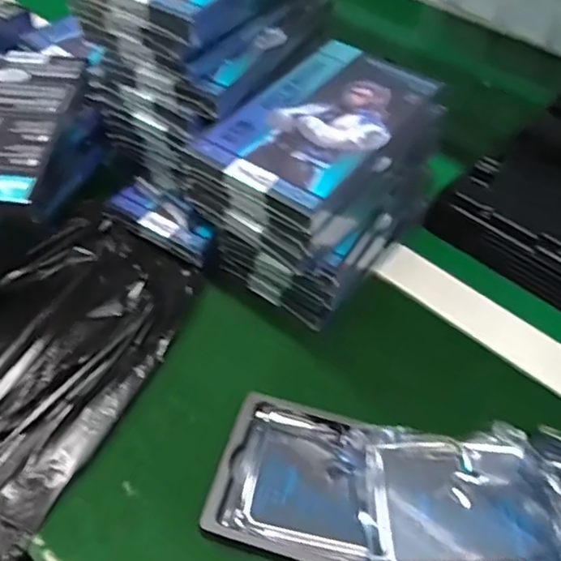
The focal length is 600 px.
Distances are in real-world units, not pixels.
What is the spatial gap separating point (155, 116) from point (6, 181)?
0.106m

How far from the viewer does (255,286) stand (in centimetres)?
46.5

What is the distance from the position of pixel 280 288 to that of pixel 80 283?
0.150 m

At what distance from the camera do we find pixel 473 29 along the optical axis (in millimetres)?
784

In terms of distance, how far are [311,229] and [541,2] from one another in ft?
1.897

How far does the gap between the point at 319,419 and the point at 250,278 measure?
13.0cm

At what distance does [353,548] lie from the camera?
0.329m

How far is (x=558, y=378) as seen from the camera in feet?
1.431

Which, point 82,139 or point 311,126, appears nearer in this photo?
point 311,126

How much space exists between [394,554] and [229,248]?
0.749 feet

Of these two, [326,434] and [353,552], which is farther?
[326,434]

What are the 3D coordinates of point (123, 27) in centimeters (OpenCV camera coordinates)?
(-9.7, -15.6, 37.1)

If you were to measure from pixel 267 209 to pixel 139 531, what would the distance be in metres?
0.203

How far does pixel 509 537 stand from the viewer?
0.327m

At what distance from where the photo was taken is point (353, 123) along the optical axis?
38.5 cm

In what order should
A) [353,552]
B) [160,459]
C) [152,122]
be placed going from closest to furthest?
[353,552]
[160,459]
[152,122]

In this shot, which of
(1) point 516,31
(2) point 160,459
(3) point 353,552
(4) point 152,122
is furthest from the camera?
(1) point 516,31

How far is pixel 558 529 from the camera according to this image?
328 mm

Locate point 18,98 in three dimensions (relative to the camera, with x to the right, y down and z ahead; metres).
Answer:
(-0.185, -0.128, 0.424)

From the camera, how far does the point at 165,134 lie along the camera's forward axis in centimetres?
41.2

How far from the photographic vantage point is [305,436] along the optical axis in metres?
0.377

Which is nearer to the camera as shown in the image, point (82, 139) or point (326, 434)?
point (326, 434)

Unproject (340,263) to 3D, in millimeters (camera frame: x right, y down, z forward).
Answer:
(40, -12, 402)
